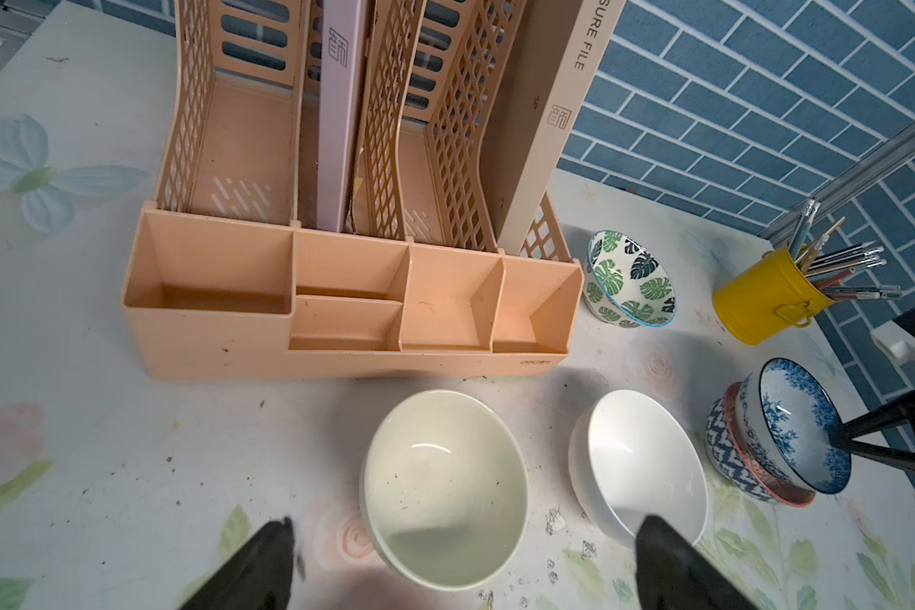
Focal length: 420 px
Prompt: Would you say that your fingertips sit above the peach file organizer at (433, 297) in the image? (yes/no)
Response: No

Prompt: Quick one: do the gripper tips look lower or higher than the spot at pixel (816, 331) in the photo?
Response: Lower

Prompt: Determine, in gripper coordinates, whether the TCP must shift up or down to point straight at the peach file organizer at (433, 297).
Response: Down

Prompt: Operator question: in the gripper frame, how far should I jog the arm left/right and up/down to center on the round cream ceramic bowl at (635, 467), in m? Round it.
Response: Right 0.15 m, then down 0.22 m

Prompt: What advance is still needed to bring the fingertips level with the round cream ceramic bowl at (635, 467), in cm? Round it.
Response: ~20 cm

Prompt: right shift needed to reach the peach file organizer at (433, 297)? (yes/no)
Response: No

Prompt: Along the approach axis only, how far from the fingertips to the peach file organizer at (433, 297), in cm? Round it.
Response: ~25 cm

